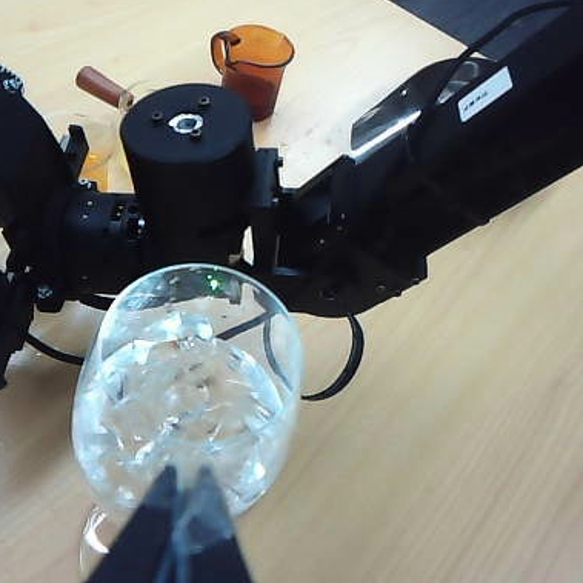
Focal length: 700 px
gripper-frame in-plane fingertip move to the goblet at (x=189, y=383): left: 0.013 meters, down: 0.084 meters
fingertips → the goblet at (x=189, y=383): 0.141 meters
